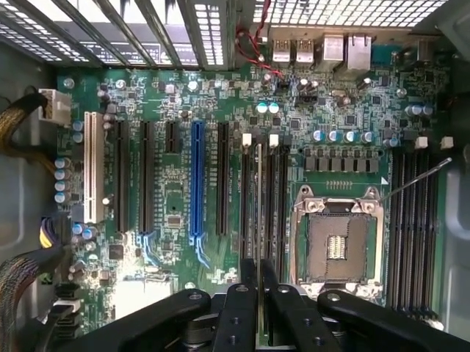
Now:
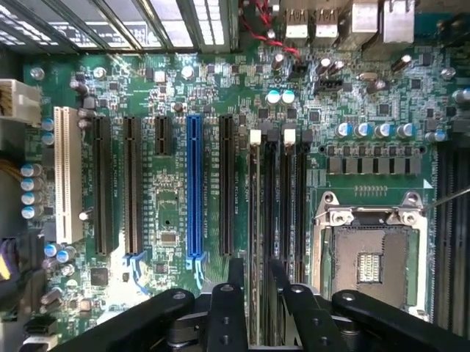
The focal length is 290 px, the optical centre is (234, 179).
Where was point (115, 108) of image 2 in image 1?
[133, 114]
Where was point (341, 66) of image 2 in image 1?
[316, 85]
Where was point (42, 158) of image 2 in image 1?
[71, 153]
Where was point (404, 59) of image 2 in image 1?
[365, 80]
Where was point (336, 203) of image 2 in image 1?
[311, 194]
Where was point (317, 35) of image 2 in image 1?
[297, 60]
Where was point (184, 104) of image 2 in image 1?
[189, 112]
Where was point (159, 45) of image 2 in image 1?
[170, 62]
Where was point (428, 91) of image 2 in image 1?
[386, 106]
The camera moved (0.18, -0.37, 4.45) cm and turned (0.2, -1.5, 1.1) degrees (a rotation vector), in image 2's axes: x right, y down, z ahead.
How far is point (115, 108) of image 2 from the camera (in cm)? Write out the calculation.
Match in image 1: (133, 114)
Lens distortion: small
With the camera's turn undone = (133, 114) rotated by (-0.2, 1.5, -1.1) degrees = (140, 117)
Parallax in x = 140 - 115 = 25 px
Pixels from centre = 140 - 234 = -94 px
Depth = (focal length × move right - pixels from centre × move ahead) / parallax = (290 × 0.18 - (-94) × 4.45) / 25 = (52.2 - (-418.3)) / 25 = 470.5 / 25 = 18.8 cm
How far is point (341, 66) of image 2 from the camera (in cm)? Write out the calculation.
Match in image 1: (316, 85)
Lens distortion: small
With the camera's turn undone = (316, 85) rotated by (-0.2, 1.5, -1.1) degrees = (322, 84)
Parallax in x = 322 - 341 = -19 px
Pixels from centre = 322 - 234 = 88 px
Depth = (focal length × move right - pixels from centre × move ahead) / parallax = (290 × 0.18 - 88 × 4.45) / (-19) = (52.2 - 391.6) / (-19) = -339.4 / (-19) = 17.9 cm
